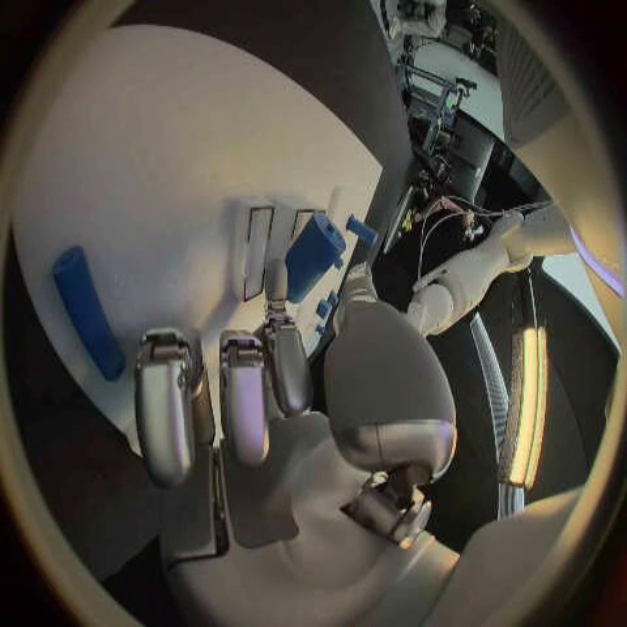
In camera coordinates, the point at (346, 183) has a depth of 7 in.
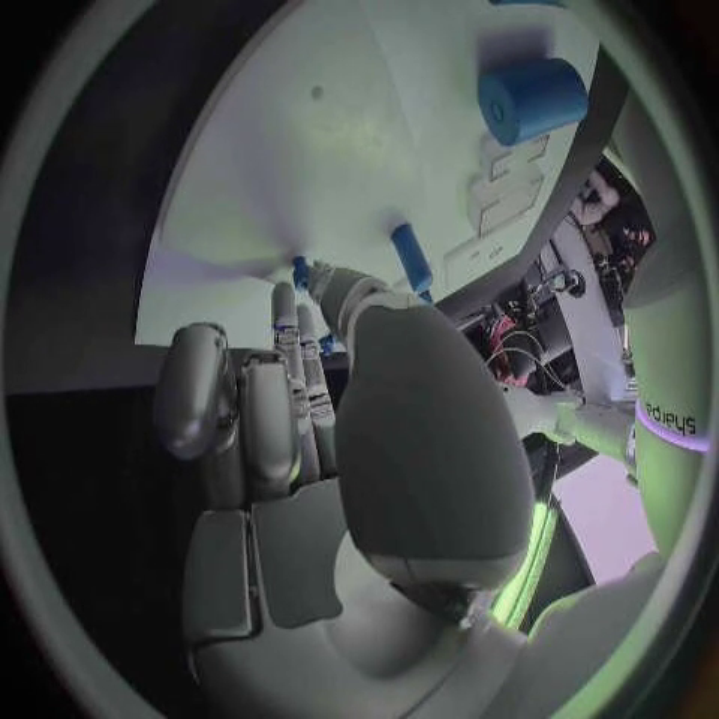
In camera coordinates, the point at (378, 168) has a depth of 3 in.
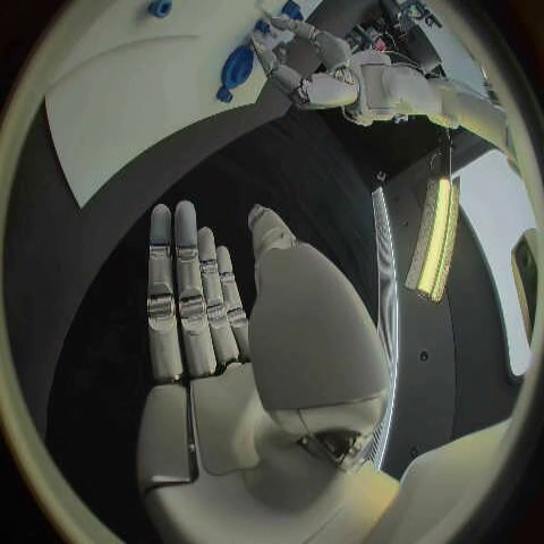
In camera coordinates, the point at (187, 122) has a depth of 7 in.
